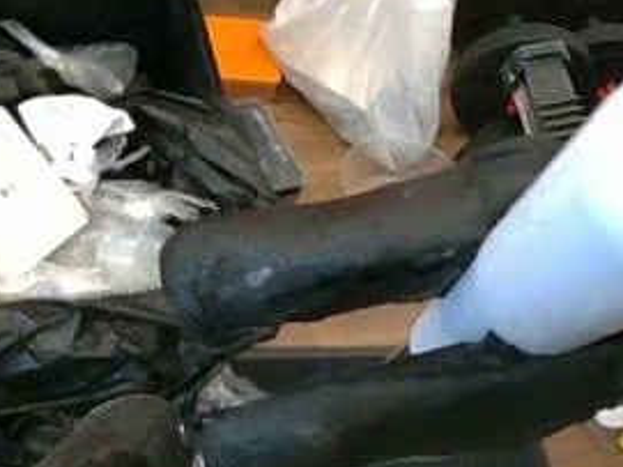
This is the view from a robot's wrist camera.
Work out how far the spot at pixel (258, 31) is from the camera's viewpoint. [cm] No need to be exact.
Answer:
116 cm
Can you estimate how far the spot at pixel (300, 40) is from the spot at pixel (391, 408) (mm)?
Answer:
1004 mm
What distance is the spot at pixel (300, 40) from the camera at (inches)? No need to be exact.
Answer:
44 in
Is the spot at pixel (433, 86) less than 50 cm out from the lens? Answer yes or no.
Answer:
No
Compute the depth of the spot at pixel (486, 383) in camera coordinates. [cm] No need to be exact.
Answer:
14 cm
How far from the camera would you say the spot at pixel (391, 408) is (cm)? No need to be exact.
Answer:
14 cm
